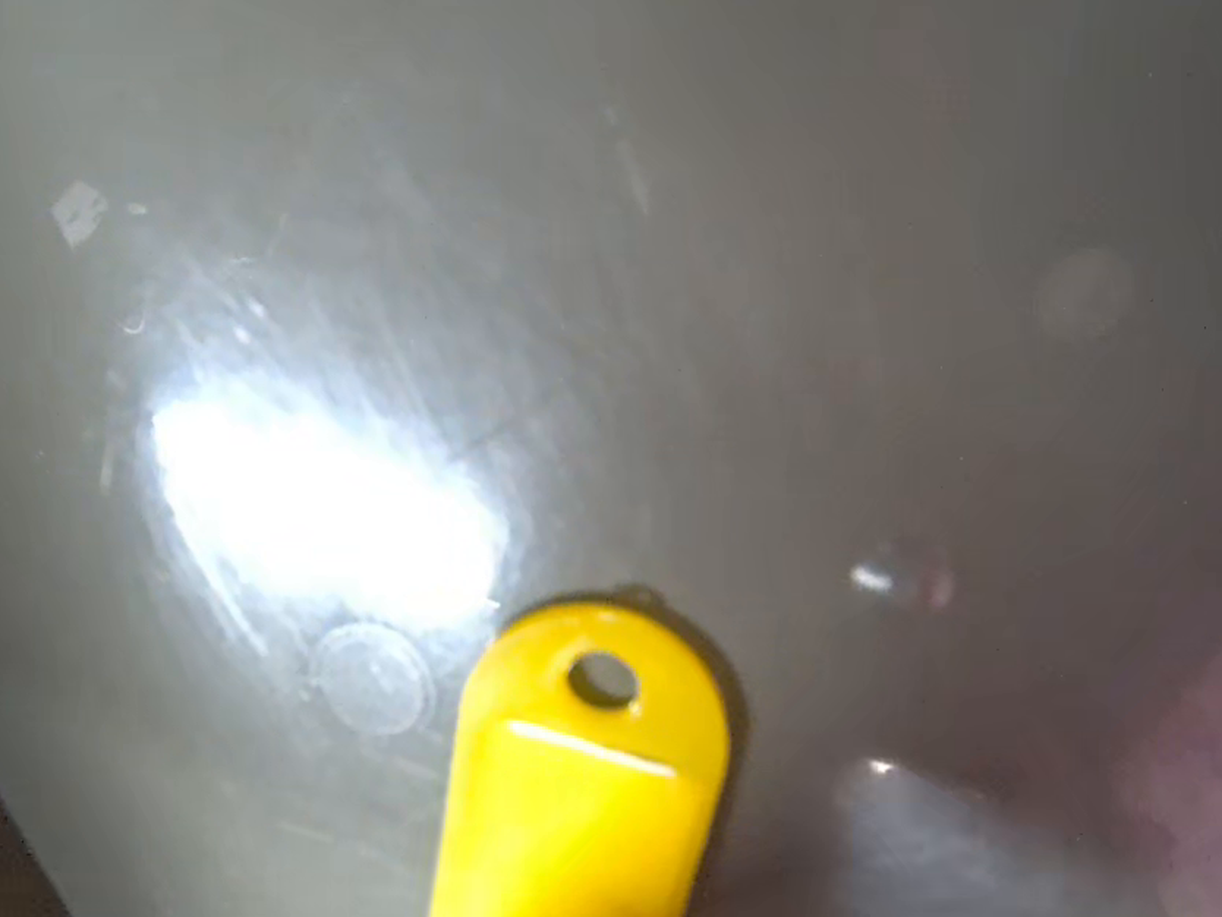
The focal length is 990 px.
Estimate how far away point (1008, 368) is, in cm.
6.3
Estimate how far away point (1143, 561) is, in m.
0.07
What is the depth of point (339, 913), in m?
0.10
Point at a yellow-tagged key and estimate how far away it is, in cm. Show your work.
Location: (594, 711)
Endpoints: (447, 798), (696, 867)
Apparent size = √((696 − 447)² + (867 − 798)²) = 258 px
True size ≈ 2.2 cm
Depth = focal length × true size / apparent size = 990 × 2.2 / 258 = 8.4 cm
